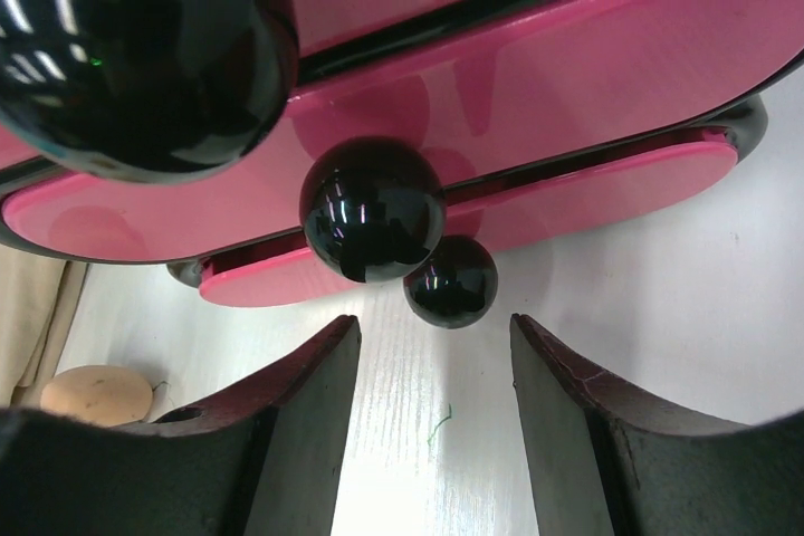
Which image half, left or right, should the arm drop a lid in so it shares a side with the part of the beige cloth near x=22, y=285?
Left
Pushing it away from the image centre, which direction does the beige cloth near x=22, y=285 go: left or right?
Left
